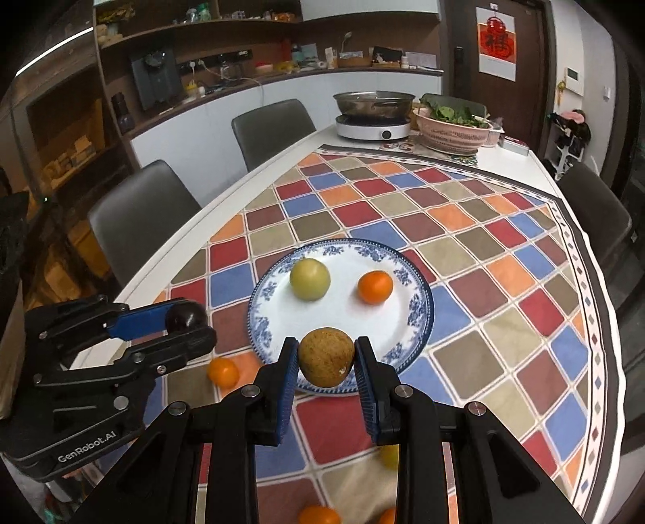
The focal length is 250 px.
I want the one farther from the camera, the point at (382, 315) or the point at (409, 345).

The farther one is the point at (382, 315).

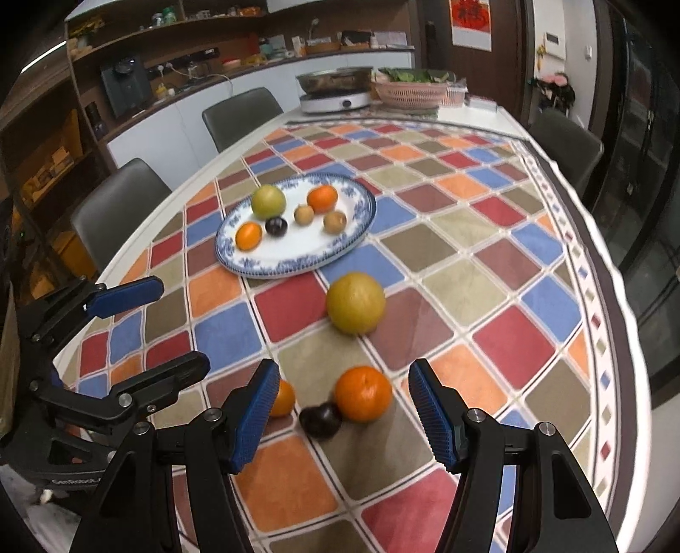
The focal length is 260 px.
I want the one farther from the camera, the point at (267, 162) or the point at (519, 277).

The farther one is the point at (267, 162).

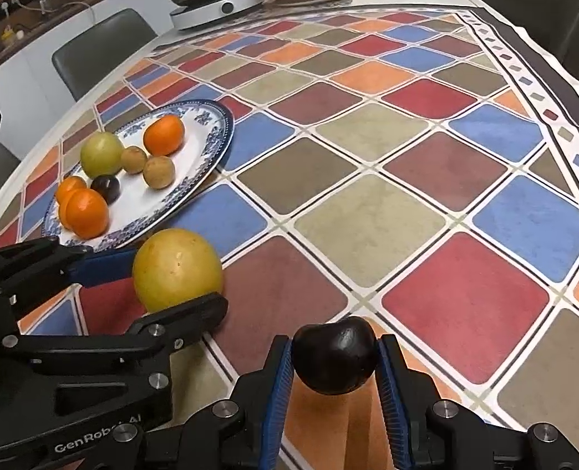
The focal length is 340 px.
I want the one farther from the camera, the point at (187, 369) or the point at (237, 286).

The farther one is the point at (237, 286).

